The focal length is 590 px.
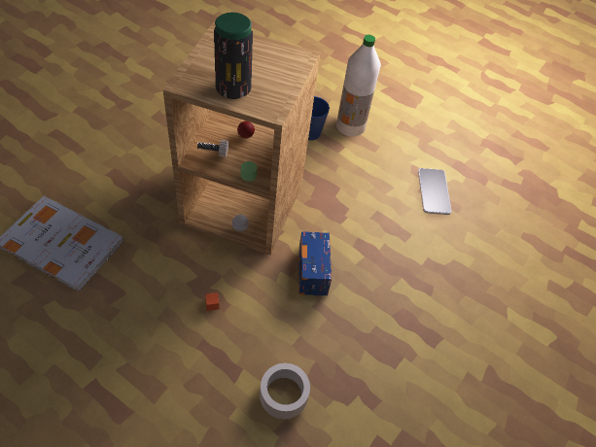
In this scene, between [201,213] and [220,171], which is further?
[201,213]

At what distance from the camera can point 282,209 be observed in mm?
1417

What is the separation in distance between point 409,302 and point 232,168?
0.529 metres

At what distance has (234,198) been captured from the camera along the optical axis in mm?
1543

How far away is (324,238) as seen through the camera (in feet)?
4.648

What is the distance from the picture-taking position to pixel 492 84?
1938 millimetres

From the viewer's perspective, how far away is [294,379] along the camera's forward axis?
50.03 inches

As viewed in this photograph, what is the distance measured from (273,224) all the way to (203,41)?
43.1cm

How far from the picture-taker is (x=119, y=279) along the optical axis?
1.389 m

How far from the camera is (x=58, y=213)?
146.3 cm

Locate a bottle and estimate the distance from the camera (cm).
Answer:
(359, 88), 159.3 cm

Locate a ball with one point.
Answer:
(240, 223)

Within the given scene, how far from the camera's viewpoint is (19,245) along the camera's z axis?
4.590ft

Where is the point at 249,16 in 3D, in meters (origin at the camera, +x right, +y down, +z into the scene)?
(-0.169, -0.720, 2.046)

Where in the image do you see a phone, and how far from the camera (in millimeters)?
(434,191), 1625 millimeters

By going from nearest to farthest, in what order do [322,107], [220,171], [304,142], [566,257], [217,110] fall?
[217,110], [220,171], [304,142], [566,257], [322,107]

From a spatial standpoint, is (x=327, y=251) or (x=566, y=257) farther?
(x=566, y=257)

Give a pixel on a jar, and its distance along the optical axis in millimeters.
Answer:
(233, 54), 1054 millimeters

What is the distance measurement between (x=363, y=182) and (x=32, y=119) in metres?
0.949

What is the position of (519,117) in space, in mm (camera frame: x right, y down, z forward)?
(696, -334, 1852)

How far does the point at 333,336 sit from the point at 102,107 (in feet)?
3.143
